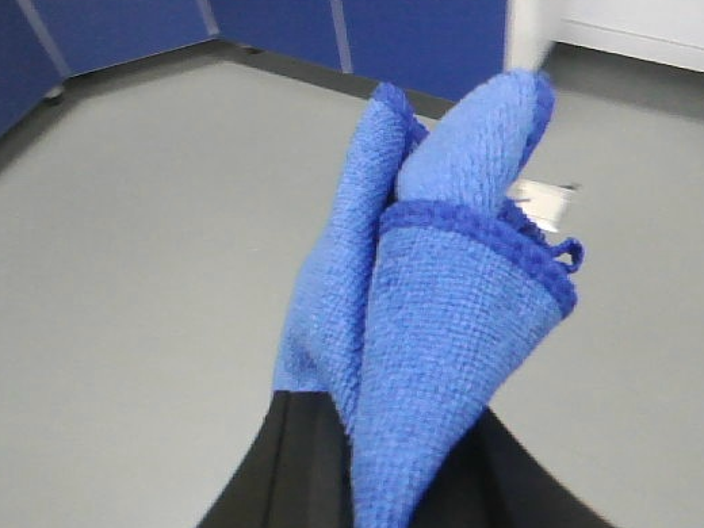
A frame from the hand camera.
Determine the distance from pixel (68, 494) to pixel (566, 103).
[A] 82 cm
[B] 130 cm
B
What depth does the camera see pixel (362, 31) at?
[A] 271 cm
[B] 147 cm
B
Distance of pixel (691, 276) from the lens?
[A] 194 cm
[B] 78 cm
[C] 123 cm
C
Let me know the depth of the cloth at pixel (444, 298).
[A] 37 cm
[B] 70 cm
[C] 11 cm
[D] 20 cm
C
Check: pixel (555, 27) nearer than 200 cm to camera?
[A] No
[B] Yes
B
